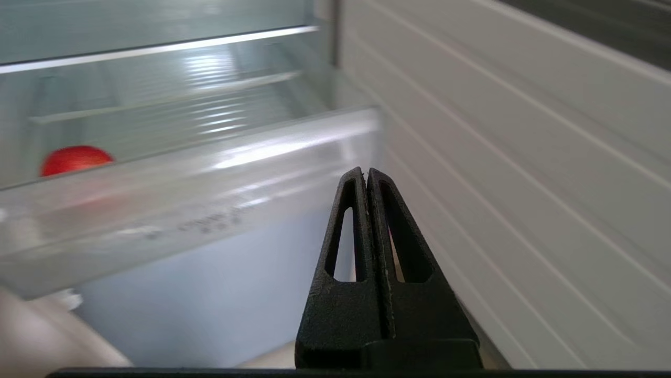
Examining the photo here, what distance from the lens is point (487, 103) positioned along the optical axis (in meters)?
0.274

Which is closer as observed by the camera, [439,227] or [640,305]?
[640,305]

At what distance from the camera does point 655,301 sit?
0.208 metres

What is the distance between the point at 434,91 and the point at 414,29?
6.0cm

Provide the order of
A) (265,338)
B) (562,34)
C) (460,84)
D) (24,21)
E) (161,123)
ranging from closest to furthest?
(562,34) → (460,84) → (24,21) → (161,123) → (265,338)

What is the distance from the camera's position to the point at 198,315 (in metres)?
0.856

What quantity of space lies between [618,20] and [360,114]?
0.283 meters

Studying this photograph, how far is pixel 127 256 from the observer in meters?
0.436

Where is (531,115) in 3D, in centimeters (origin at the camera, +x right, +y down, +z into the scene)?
(14.3, -5.4, 24.5)

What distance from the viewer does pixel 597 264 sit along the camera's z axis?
23.4 centimetres

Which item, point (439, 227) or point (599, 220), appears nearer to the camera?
point (599, 220)

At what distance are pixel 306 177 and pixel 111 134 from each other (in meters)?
0.354

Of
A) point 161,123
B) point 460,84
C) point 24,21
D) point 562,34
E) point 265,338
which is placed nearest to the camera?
point 562,34

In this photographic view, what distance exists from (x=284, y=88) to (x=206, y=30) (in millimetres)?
160

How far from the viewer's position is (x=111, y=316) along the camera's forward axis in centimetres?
71.1

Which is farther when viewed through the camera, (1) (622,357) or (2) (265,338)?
(2) (265,338)

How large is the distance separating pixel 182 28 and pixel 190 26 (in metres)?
0.011

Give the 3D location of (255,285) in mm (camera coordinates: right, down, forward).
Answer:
(-211, 250, 887)

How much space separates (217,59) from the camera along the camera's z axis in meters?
0.644

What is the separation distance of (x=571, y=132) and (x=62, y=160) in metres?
0.566

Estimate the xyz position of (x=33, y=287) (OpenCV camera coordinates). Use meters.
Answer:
(-0.355, 0.115, 0.397)

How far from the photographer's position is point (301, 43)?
57.9cm

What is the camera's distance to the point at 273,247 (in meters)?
0.806
